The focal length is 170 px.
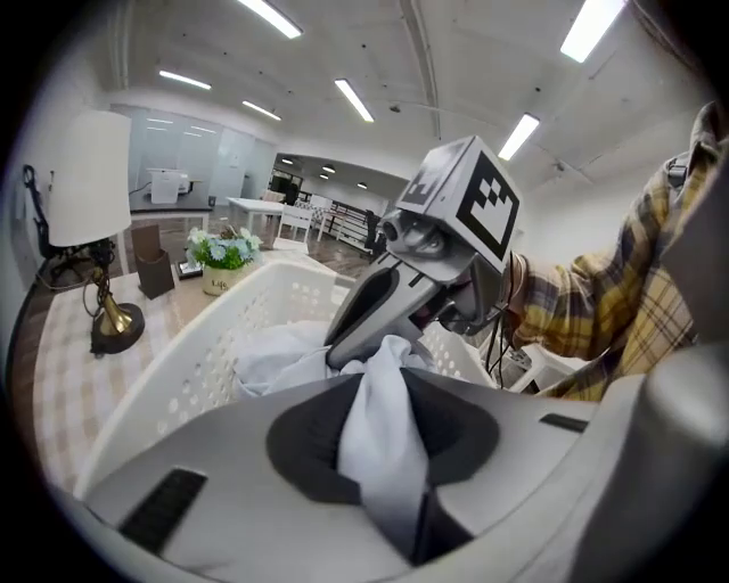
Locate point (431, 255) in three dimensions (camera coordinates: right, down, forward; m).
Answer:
(0.038, -0.021, 0.117)

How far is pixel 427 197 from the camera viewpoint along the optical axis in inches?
4.00

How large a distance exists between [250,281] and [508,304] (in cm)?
27.9

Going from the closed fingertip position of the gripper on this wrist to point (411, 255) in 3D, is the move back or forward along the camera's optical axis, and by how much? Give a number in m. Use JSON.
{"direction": "forward", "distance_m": 0.026}

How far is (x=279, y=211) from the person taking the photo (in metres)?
1.759

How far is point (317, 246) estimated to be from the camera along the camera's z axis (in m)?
3.381

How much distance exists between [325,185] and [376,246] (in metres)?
3.015

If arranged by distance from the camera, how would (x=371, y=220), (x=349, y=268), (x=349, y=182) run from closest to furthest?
(x=349, y=268) → (x=371, y=220) → (x=349, y=182)

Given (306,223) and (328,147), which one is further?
(328,147)

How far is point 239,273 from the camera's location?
0.383 metres

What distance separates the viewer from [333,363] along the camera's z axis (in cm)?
11.9

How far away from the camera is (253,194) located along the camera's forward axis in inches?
171.02

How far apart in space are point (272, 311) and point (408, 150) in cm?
457.1

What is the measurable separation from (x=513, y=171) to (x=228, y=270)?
191.33 inches

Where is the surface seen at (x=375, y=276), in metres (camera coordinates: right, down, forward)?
(-0.002, -0.009, 0.164)

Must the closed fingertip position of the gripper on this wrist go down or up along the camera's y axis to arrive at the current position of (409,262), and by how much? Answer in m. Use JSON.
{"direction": "up", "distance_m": 0.071}

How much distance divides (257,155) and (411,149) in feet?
14.626

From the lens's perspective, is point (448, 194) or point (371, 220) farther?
point (371, 220)

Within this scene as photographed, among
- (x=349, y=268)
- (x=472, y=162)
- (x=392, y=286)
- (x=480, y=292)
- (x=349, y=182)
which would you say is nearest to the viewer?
(x=472, y=162)

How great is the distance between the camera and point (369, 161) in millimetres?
3698

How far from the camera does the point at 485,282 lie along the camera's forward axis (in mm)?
104

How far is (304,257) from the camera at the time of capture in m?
0.796

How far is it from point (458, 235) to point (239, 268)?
496mm

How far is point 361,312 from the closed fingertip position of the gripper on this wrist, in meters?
0.067

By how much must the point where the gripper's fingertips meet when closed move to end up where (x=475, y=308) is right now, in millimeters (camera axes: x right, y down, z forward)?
(65, -36, 8)

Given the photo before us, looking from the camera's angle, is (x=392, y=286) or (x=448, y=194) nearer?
(x=448, y=194)

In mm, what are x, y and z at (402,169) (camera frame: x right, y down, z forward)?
(582, -2751, 3573)
